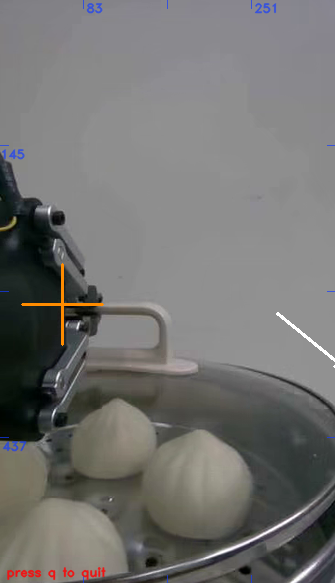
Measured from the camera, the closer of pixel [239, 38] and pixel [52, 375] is pixel [52, 375].
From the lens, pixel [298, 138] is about 49.6 centimeters away.
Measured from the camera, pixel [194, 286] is 50.8 centimeters away.
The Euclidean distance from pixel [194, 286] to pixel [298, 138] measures 29.5 centimeters.
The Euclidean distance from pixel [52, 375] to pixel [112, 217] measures 39.9 centimeters.
